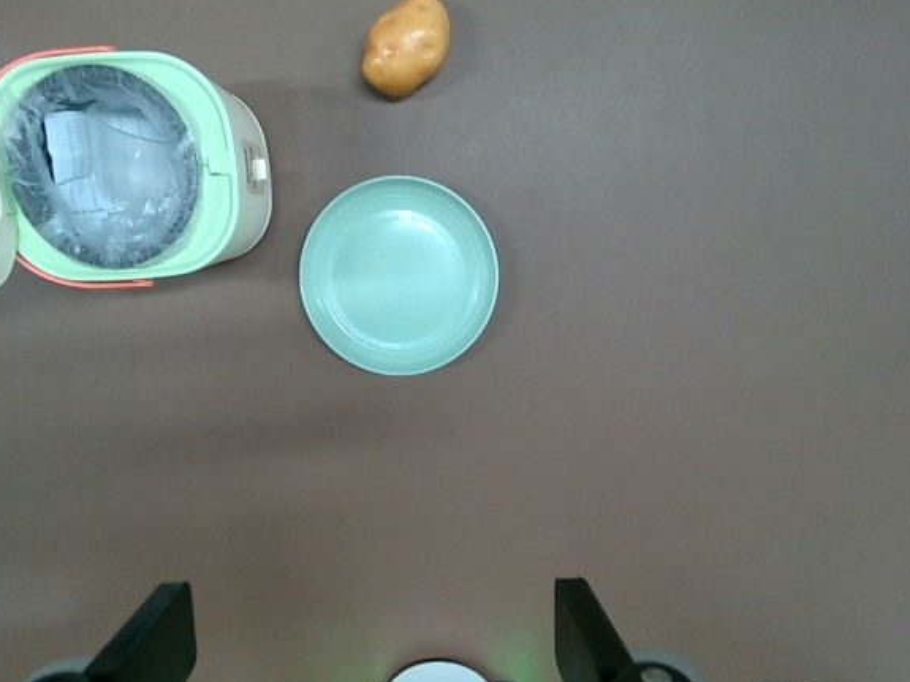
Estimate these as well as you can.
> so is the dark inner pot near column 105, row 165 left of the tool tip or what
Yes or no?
Yes
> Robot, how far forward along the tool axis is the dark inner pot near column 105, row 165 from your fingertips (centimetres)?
Roughly 30.2 centimetres
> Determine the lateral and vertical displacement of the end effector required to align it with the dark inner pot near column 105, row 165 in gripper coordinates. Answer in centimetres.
21.7 centimetres left and 15.9 centimetres up
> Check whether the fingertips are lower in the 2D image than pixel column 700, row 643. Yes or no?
No
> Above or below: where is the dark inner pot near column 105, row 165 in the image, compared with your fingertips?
Above
